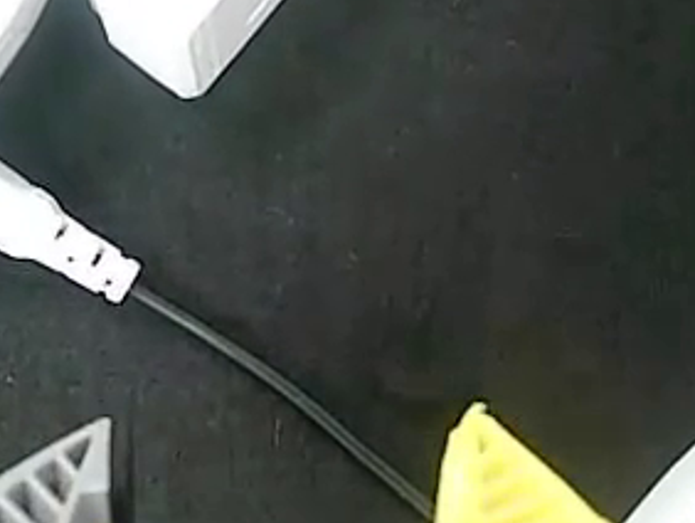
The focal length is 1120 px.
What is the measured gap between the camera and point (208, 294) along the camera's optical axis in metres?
0.187

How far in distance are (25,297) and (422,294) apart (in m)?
0.067

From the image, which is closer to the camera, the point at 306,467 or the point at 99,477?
the point at 99,477

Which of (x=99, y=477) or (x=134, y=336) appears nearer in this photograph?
(x=99, y=477)

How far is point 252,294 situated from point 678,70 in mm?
82

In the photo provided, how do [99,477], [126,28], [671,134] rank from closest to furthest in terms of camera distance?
[99,477]
[126,28]
[671,134]

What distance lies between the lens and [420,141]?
0.195 metres

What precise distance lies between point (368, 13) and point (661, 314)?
7.0cm

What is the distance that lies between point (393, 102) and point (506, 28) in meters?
0.023

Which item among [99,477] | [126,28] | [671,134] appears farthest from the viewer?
[671,134]

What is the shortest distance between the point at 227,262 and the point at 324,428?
32 mm

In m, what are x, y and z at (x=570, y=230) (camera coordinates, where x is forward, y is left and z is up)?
(0.196, -0.037, 0.005)

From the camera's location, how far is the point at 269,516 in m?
0.183

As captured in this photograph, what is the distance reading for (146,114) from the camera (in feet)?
0.622

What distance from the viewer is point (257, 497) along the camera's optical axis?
18.3cm

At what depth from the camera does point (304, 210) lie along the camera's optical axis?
0.191 meters

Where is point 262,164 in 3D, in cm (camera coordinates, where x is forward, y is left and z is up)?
(19.1, 1.4, 1.7)

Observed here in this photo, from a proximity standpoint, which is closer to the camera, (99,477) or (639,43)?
(99,477)

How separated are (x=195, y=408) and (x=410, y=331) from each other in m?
0.038

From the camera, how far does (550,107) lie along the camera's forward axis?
7.81 inches

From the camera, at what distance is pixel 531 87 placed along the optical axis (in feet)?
0.651

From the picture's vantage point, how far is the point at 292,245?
18.9 cm

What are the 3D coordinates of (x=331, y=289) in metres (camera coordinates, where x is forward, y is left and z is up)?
(0.189, 0.003, -0.005)
